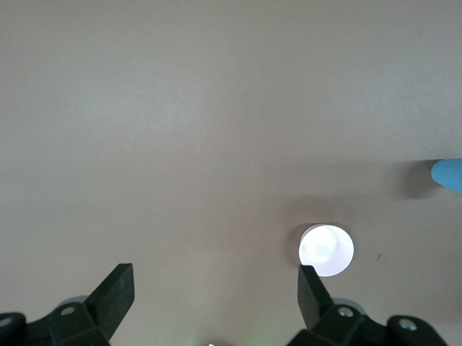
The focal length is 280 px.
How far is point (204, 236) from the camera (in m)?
0.654
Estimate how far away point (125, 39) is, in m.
0.592
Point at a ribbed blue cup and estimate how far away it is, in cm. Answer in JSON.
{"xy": [446, 171], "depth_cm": 56.4}
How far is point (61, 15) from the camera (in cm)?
58.8
